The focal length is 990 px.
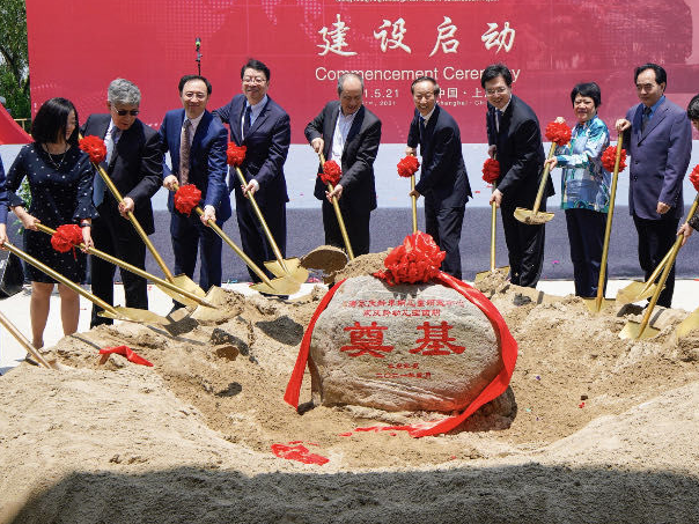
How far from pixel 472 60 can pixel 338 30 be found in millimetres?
1548

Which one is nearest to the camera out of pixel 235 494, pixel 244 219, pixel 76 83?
pixel 235 494

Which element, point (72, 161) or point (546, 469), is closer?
point (546, 469)

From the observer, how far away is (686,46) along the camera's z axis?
11.2 metres

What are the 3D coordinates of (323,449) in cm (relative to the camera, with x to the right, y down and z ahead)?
(-9, 67, 356)

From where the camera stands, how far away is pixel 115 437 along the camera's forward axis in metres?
3.17

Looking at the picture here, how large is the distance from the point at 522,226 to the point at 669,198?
2.97ft

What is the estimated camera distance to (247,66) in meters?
5.40

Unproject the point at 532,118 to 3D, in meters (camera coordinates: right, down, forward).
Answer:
(0.97, -0.76, 5.20)

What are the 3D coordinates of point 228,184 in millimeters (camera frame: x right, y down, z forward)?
(-663, -427, 5467)

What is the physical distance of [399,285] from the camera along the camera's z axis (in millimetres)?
3890

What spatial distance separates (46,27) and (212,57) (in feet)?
6.12

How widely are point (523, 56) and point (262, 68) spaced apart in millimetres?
6453

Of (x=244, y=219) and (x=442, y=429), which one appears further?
(x=244, y=219)

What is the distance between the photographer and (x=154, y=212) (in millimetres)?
7149

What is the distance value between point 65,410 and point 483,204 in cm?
441

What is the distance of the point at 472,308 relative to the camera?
3.81 m

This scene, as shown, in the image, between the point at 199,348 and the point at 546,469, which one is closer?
the point at 546,469

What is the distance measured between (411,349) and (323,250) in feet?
3.46

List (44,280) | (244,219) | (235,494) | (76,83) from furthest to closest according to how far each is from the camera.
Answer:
(76,83)
(244,219)
(44,280)
(235,494)

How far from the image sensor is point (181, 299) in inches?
178

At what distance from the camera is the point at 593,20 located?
11136 mm

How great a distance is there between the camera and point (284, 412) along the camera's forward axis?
155 inches
